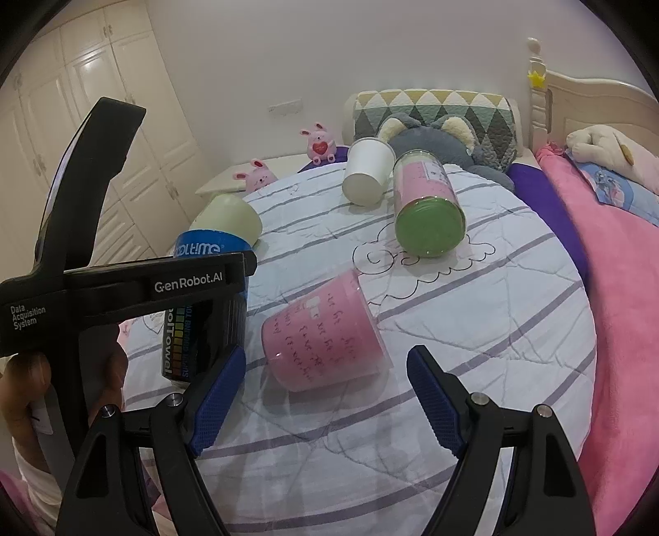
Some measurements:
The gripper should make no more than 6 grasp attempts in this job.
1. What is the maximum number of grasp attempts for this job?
6 attempts
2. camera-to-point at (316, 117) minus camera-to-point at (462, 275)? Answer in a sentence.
Behind the point at (462, 275), at a greater camera distance, sits the point at (316, 117), by 94.9 cm.
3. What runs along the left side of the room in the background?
It is a set of white cabinets.
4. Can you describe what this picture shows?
A hand-held black gripper is over a round, striped quilted surface with cups and containers on it, with plush toys, a bed and white cabinets in the background.
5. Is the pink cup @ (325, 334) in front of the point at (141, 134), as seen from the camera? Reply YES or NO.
YES.
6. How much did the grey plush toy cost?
The photo doesn't show what the plush toy cost, so I can't tell.
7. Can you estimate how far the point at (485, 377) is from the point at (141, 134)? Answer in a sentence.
The distance of the point at (141, 134) from the point at (485, 377) is about 210.1 cm.
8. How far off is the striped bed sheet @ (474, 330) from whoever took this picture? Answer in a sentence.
The camera is separated from the striped bed sheet @ (474, 330) by 16.2 cm.
